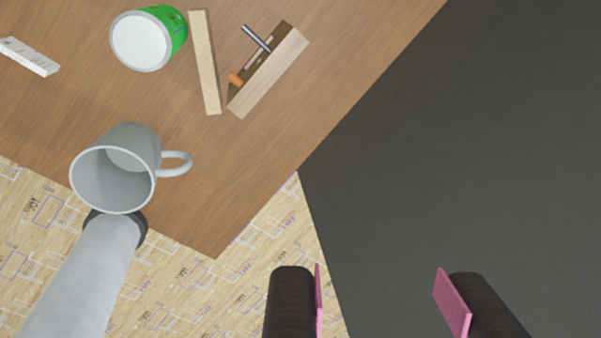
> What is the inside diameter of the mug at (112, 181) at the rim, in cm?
8.7 cm
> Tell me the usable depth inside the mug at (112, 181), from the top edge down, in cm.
9.5 cm
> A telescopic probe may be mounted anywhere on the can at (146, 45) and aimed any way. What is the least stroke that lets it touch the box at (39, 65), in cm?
11.3 cm
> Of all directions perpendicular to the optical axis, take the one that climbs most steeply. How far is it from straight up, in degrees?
61 deg
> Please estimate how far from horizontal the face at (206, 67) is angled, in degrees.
0 deg
